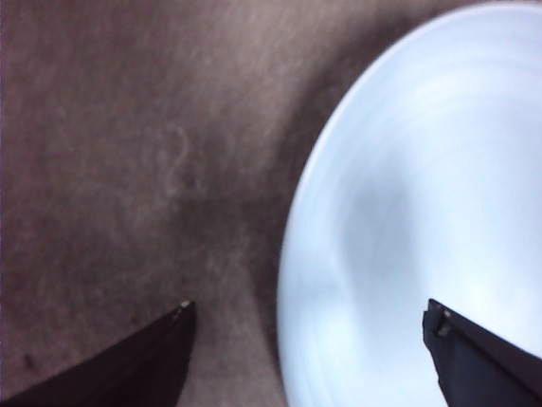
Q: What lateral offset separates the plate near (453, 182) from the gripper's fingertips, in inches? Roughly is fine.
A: 2 inches to the right
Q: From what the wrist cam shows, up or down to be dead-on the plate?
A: up
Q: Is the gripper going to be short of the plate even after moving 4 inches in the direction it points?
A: no
